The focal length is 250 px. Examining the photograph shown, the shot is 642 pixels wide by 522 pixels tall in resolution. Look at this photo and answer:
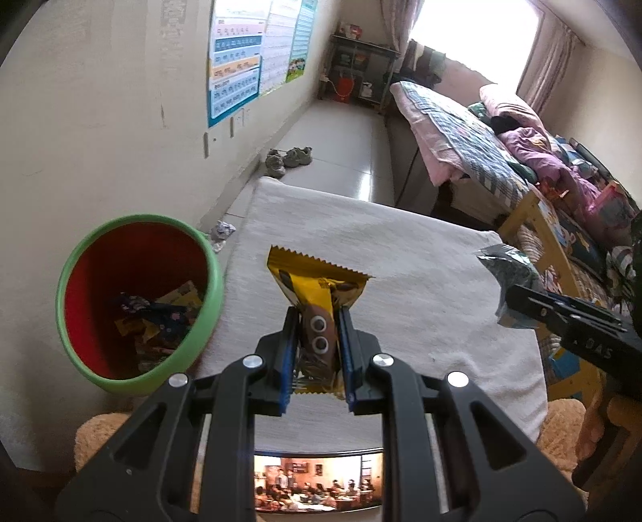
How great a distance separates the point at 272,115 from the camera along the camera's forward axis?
1.145m

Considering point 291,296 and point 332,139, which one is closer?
point 291,296

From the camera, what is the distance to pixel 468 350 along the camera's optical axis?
0.281 metres

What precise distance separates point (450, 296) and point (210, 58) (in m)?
0.784

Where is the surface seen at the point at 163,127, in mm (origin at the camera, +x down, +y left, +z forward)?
(-291, 360, 431)

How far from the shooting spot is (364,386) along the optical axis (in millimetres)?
71

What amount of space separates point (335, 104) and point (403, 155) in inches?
53.03

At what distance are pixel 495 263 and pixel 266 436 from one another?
0.835 feet

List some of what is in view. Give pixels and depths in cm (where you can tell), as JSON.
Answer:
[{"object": "green bin", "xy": [141, 301], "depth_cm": 29.4}, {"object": "yellow wrapper", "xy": [317, 289], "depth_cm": 10.3}, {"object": "grey cloth", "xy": [421, 281], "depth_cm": 34.2}, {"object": "phone", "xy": [317, 481]}]

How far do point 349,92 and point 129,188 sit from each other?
2411 mm

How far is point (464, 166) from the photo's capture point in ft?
1.932

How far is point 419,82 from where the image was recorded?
205.4cm

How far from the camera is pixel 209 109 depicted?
0.590 meters

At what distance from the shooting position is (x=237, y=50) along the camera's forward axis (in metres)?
0.563

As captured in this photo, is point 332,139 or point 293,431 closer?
point 293,431

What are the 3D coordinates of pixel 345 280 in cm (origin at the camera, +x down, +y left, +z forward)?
(1.3, -1.2, 11.8)

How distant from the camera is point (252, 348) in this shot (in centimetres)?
23.9

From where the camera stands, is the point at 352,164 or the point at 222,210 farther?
the point at 352,164
